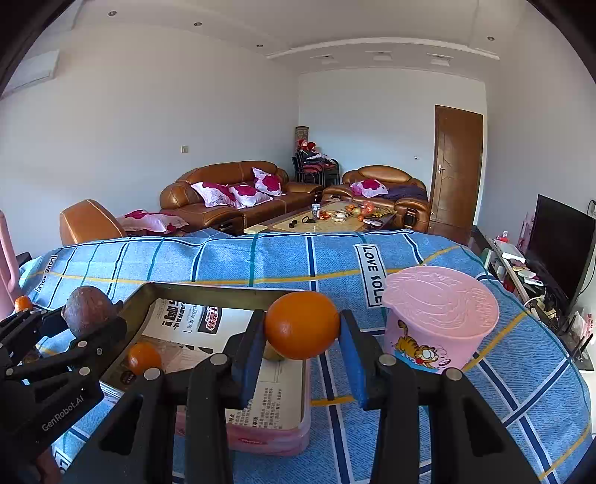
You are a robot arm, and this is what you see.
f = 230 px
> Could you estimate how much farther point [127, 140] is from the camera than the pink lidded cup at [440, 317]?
1.49 metres
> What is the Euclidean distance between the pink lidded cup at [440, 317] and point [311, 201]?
3.19 metres
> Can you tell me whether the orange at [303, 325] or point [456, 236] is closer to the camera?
The orange at [303, 325]
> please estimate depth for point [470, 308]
0.14 metres
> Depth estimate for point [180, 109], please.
2.03 metres
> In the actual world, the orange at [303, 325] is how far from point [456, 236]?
3.86 metres
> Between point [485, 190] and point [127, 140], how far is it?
5.05 metres
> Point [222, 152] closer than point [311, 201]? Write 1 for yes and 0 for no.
1
